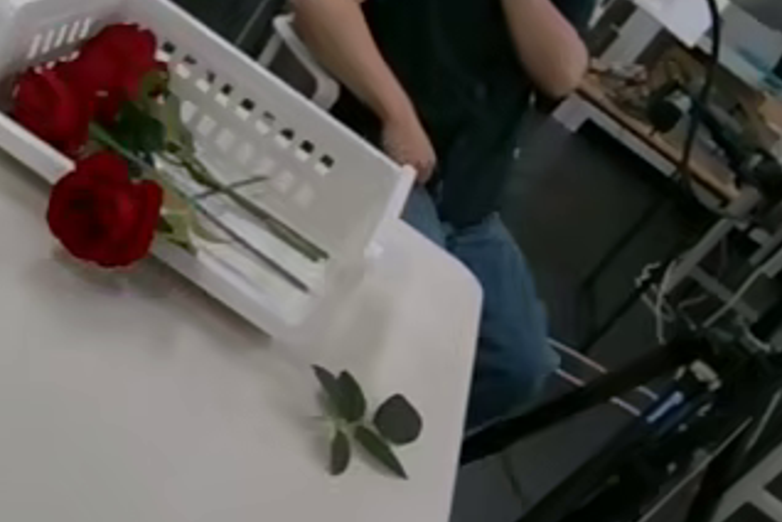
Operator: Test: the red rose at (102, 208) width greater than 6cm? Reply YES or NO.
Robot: YES
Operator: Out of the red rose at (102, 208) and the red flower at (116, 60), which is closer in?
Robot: the red rose
